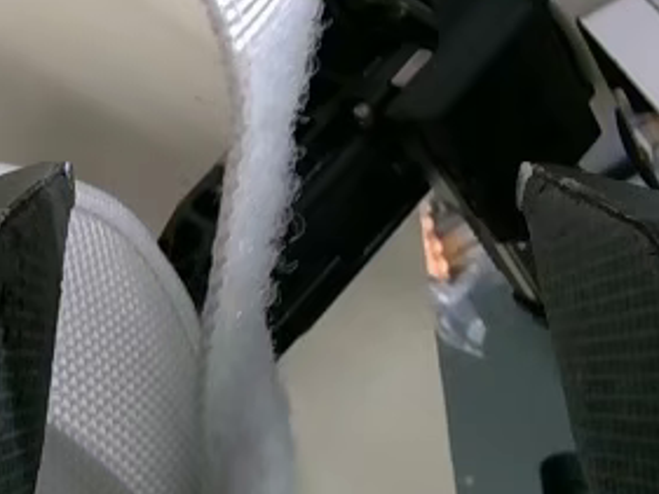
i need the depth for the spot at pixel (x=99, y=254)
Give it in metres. Approximately 0.118 meters.
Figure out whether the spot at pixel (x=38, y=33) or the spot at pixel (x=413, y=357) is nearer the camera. The spot at pixel (x=38, y=33), I think.
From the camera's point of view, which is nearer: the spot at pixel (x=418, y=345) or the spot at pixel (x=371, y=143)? That's the spot at pixel (x=371, y=143).
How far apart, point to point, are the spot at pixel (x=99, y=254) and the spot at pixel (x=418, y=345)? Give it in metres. About 0.168 meters apart.
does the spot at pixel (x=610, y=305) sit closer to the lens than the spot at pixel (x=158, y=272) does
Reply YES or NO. YES
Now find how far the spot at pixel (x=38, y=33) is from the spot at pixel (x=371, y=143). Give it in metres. Straight line: 0.110 meters.
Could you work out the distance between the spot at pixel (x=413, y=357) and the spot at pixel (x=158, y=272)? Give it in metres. About 0.153 meters apart.
